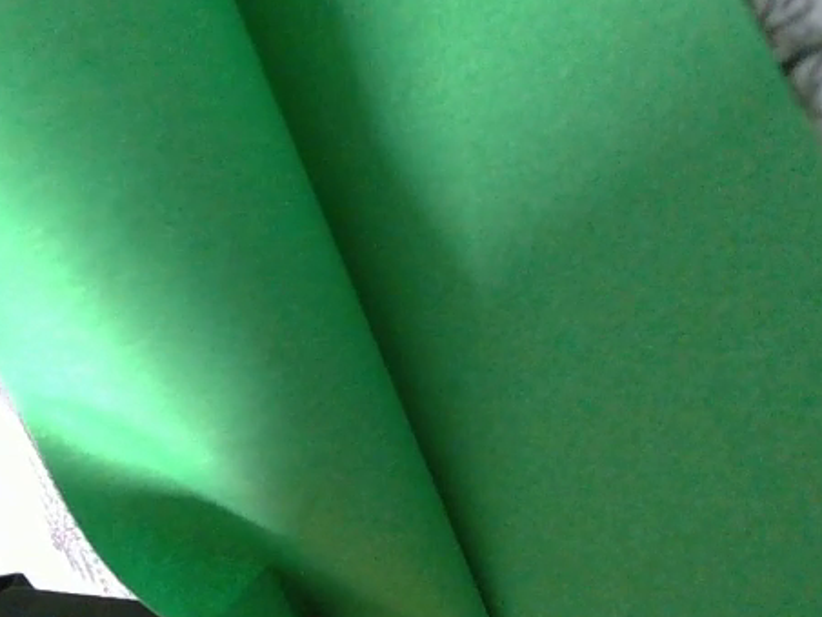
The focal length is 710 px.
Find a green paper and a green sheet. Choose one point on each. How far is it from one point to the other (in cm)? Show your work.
Green paper: at (104, 168), depth ≈ 5.7 cm
Green sheet: at (588, 219), depth ≈ 4.9 cm
Gap across the image ≈ 3.6 cm
Depth gap = 5.7 − 4.9 = 0.8 cm
Straight-line distance = √(gap across the image² + depth gap²) = √(3.6² + 0.8²) = 3.7 cm
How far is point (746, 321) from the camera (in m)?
0.044
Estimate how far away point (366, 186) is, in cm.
6.5
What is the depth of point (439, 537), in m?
0.071
